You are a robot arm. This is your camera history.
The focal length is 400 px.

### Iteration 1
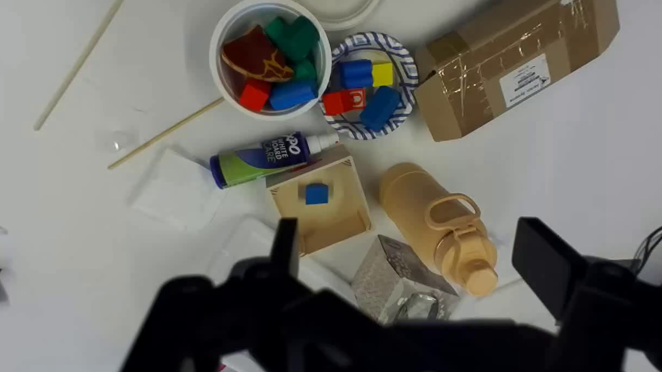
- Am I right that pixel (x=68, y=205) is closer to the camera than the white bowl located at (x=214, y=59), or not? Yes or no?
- no

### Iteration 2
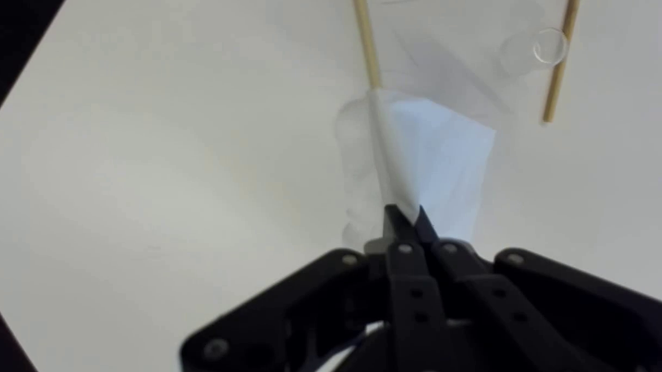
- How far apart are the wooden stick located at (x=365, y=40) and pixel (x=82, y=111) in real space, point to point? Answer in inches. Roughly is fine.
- about 7 inches
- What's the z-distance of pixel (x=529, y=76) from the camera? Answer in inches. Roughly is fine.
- about 10 inches
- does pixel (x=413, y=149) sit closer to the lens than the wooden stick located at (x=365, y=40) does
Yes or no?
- yes
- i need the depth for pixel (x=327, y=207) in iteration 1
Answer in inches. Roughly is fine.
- about 27 inches

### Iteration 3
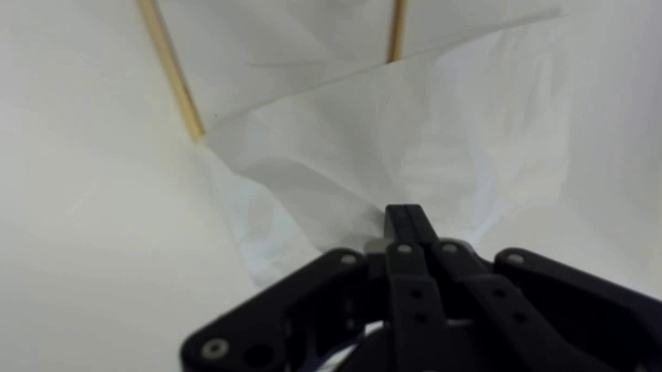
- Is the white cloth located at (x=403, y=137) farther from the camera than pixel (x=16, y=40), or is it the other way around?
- the white cloth located at (x=403, y=137)
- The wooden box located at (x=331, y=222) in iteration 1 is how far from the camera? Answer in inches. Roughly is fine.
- about 27 inches
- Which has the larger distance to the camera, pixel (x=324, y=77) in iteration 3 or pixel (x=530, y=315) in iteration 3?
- pixel (x=324, y=77) in iteration 3
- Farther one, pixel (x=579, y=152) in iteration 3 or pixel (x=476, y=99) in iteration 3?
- pixel (x=579, y=152) in iteration 3
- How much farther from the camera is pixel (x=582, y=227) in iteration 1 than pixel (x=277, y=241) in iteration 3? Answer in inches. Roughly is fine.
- 23 inches
